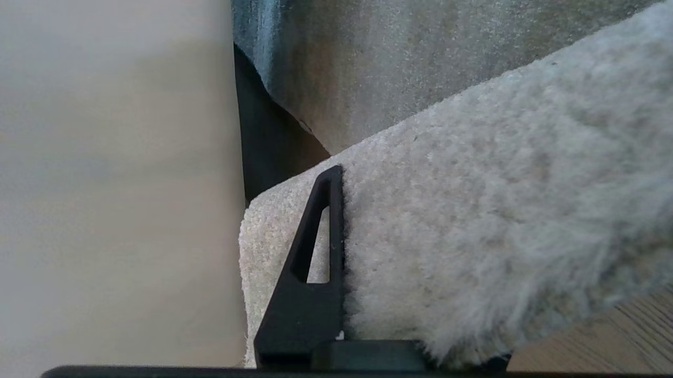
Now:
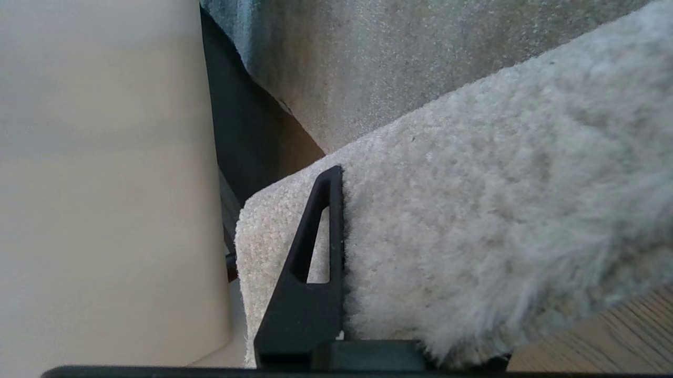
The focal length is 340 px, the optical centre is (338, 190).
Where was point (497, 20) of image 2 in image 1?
[522, 53]
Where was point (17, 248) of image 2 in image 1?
[62, 272]
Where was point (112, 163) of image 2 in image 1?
[150, 191]
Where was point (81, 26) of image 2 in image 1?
[129, 69]
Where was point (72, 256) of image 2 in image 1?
[109, 279]
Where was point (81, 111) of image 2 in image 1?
[124, 145]
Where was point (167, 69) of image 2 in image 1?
[203, 102]
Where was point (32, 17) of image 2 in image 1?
[88, 65]
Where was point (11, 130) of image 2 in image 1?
[63, 166]
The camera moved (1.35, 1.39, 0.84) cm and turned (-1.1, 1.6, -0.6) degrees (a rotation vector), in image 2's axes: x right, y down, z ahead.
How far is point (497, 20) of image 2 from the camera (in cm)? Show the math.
Match in image 1: (522, 53)
Lens distortion: small
Corrected for the turn = (522, 53) rotated by (1.1, -1.6, 0.6) degrees = (513, 49)
Parallax in y = 49 − 20 = 29 px
Pixels from centre = 49 − 190 = -141 px
Depth = (focal length × move down − pixels from centre × move ahead) ÷ parallax = (340 × 1.39 − (-141) × 0.84) ÷ 29 = (472.6 − (-118.44)) ÷ 29 = 591.04 ÷ 29 = 20.4 cm
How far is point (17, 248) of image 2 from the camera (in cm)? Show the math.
Match in image 1: (62, 272)
Lens distortion: small
Corrected for the turn = (62, 272) rotated by (1.1, -1.6, 0.6) degrees = (46, 264)
Parallax in x = 46 − 17 = 29 px
Pixels from centre = 46 − 338 = -292 px
Depth = (focal length × move right − pixels from centre × move ahead) ÷ parallax = (340 × 1.35 − (-292) × 0.84) ÷ 29 = (459 − (-245.28)) ÷ 29 = 704.28 ÷ 29 = 24.3 cm
